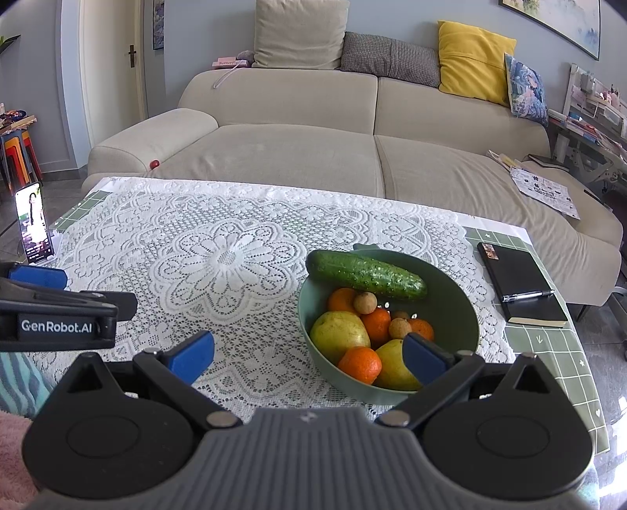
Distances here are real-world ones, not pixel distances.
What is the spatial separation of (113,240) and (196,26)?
147.9cm

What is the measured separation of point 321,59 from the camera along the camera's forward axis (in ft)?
3.792

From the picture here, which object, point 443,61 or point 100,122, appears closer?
point 443,61

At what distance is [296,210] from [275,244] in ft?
0.419

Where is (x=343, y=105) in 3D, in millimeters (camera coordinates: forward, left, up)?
(1183, -158, 713)

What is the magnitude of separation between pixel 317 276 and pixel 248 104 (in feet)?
4.021

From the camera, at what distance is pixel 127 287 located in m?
0.401

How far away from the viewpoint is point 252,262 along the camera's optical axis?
46.3cm

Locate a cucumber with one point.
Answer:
(366, 274)

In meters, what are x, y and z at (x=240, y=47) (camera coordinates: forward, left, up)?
(1.233, 0.369, 1.165)

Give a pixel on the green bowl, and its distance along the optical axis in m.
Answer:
(450,309), 0.324 m

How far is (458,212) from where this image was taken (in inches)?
27.07

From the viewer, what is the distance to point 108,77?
1.786 metres

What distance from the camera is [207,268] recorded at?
44.5 cm

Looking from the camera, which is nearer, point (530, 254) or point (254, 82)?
point (530, 254)

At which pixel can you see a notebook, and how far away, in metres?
(517, 283), 0.430 metres

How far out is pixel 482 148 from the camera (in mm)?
1146

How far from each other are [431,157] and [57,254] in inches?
44.44

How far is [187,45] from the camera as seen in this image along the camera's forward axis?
4.049ft

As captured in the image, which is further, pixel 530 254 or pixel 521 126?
pixel 521 126
